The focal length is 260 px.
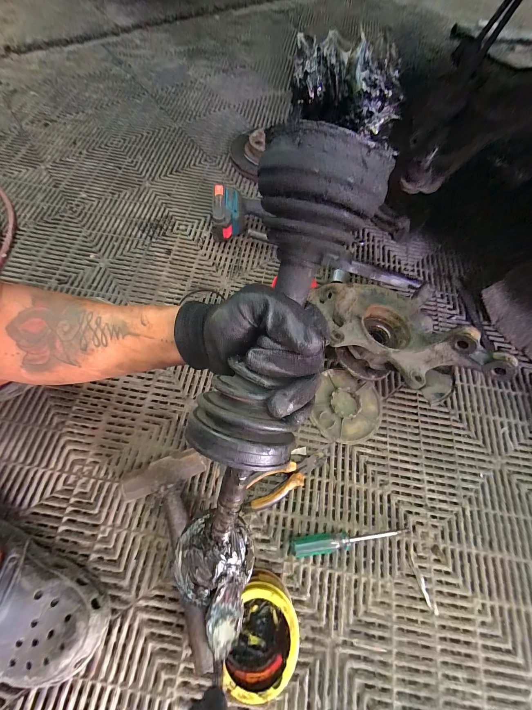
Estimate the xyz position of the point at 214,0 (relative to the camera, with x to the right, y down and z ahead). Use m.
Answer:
(-0.181, -1.237, 0.915)

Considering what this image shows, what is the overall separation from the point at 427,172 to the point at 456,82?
0.396 ft

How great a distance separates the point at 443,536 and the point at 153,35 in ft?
4.875

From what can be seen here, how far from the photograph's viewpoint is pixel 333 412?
1.574 ft

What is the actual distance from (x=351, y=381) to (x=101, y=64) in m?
1.178

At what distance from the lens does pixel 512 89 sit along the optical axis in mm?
391

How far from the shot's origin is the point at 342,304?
43.5 centimetres

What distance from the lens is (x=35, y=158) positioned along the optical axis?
0.682 m

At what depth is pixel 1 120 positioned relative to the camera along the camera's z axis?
71.3cm

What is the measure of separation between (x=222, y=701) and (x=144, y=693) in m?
0.231

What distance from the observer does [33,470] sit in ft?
1.388

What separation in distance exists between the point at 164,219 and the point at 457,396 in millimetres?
756

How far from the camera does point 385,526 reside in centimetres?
41.8

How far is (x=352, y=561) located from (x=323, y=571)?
0.154ft

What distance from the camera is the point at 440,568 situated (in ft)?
1.301

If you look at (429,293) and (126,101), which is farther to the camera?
(126,101)

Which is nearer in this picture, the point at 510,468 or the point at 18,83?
the point at 510,468

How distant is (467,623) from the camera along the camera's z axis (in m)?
0.372

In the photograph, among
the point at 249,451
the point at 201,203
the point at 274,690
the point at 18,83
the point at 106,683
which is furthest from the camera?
the point at 18,83

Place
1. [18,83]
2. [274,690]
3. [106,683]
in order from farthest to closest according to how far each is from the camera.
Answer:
1. [18,83]
2. [106,683]
3. [274,690]

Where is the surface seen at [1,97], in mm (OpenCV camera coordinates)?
(-749, -728, 740)

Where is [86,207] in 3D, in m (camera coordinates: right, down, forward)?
(-0.437, -0.357, 0.636)

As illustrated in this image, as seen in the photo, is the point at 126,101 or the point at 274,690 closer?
the point at 274,690
